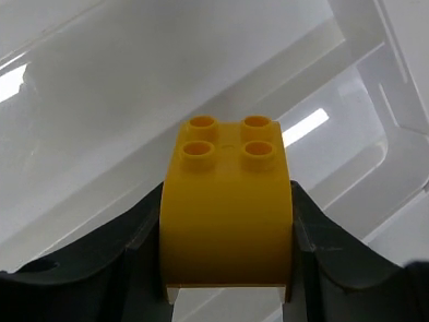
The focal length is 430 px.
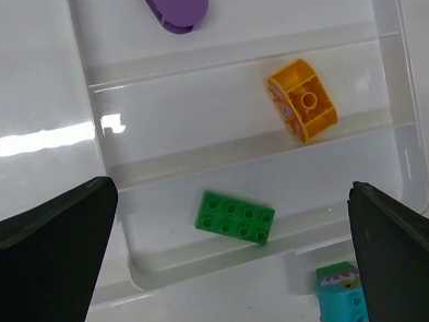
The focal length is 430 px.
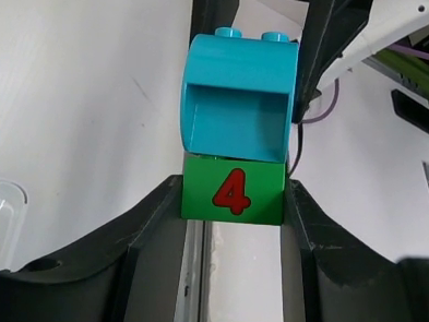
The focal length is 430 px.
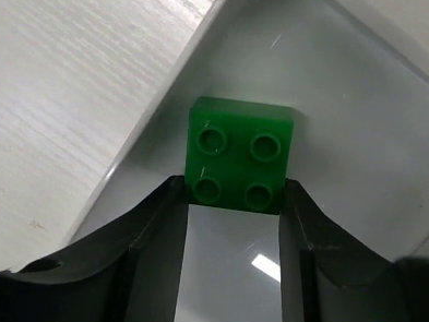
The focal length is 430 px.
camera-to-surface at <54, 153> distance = 162 mm
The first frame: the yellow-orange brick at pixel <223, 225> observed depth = 104 mm
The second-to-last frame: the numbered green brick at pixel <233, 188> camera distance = 132 mm
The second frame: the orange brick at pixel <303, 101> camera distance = 348 mm
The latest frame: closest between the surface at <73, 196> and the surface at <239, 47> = The surface at <239, 47>
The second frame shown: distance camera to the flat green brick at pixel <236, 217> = 368 mm
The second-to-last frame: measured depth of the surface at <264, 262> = 547 mm
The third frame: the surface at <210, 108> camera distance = 132 mm
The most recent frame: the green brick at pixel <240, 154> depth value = 133 mm
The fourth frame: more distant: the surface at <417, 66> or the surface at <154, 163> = The surface at <154, 163>
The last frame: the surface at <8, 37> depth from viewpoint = 150 mm
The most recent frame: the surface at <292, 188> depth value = 130 mm
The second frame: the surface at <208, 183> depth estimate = 371 mm
